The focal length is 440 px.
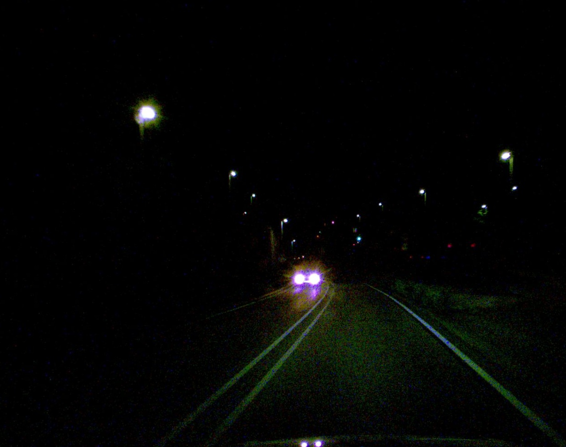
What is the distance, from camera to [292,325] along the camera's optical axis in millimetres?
11739

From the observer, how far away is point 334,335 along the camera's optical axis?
32.2ft

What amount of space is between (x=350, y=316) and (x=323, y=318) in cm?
99

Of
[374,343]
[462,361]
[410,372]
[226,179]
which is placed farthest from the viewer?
[226,179]

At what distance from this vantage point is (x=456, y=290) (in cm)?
1375

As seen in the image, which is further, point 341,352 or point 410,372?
point 341,352

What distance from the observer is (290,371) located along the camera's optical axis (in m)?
6.54

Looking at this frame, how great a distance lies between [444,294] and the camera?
47.2ft

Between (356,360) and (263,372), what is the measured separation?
1537 mm

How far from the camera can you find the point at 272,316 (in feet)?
47.3

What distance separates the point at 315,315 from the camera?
14.2 meters

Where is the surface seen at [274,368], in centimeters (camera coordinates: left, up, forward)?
(14, -220, 681)

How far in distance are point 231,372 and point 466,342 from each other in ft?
15.1

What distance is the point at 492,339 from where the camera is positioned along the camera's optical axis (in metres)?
7.46

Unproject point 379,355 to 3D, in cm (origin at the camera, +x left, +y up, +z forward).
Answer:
(-161, -223, 730)

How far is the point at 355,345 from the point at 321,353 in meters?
0.93

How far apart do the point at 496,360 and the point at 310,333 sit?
486cm

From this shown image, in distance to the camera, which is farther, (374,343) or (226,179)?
(226,179)

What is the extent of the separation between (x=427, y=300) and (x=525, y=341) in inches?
364

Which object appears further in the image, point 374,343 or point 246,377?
point 374,343

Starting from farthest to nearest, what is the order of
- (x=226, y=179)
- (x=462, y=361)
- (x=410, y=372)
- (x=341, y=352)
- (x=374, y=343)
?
(x=226, y=179) > (x=374, y=343) > (x=341, y=352) > (x=462, y=361) > (x=410, y=372)

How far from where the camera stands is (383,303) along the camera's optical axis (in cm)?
1814

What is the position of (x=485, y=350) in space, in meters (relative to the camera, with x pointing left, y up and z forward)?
(-3.40, -2.11, 6.98)
